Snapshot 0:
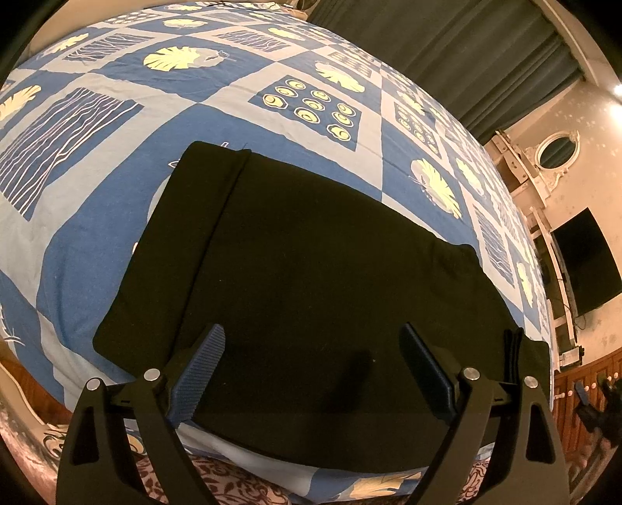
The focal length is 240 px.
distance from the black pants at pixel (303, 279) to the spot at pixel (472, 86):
334.1 centimetres
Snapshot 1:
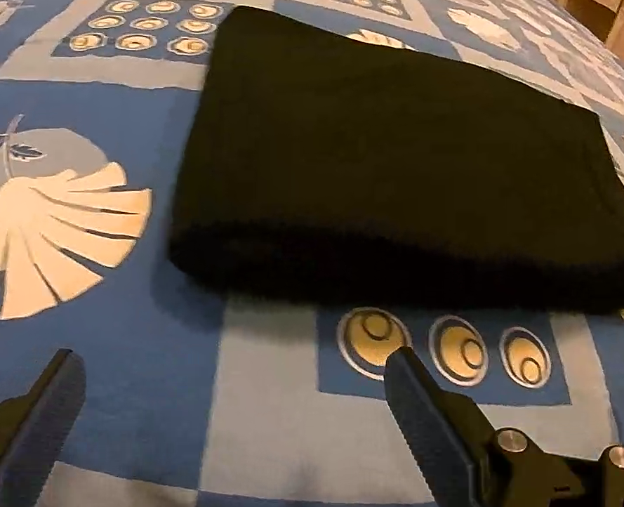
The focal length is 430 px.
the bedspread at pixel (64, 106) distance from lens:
24.3 centimetres
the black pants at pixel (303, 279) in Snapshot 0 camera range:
13.6 centimetres
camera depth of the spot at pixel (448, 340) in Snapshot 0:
18.2 centimetres
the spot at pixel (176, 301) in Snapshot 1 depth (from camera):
17.7 centimetres
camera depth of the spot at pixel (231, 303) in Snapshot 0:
11.4 centimetres
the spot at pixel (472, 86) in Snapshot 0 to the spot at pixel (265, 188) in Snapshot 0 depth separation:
165.8 centimetres
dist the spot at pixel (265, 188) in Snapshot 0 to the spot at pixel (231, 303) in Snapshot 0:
7.4 centimetres
